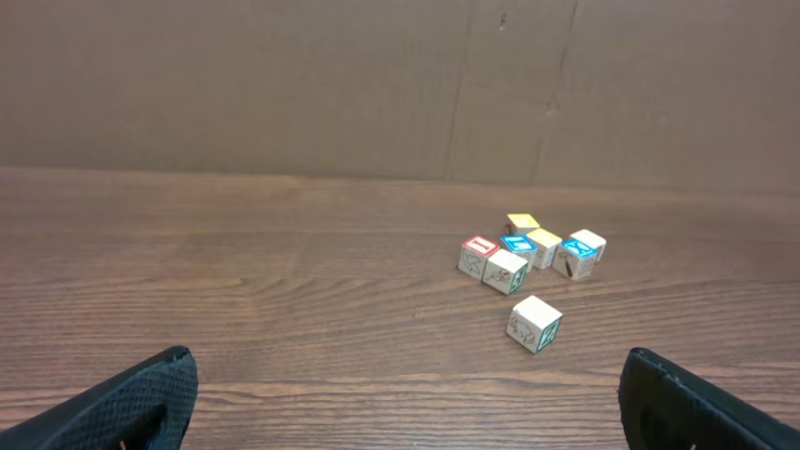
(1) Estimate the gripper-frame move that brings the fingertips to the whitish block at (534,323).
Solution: It's 10.8 centimeters right, 14.2 centimeters down and 18.9 centimeters forward in the gripper's frame.
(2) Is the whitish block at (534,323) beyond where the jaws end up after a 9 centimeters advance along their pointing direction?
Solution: yes
